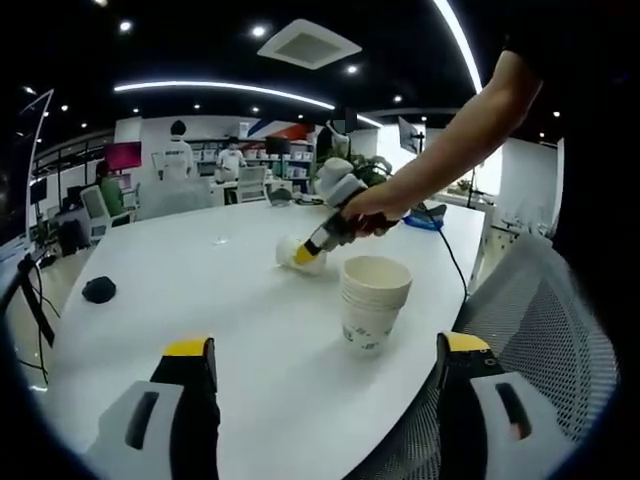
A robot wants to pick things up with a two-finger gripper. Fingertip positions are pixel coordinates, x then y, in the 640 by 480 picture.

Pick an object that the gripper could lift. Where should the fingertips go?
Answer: [[332, 286], [413, 298]]

